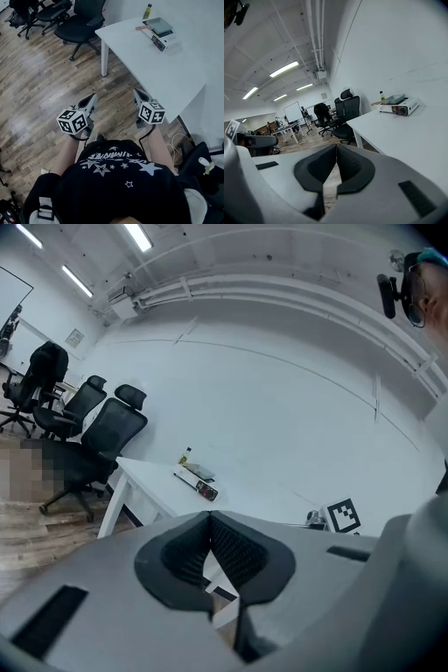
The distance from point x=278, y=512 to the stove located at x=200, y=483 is 62.7 cm.
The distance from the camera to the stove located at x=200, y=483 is 78.6 cm.
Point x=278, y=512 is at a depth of 91.9 cm.
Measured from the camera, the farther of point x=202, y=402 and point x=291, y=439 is point x=202, y=402.
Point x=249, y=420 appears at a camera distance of 110.3 cm.
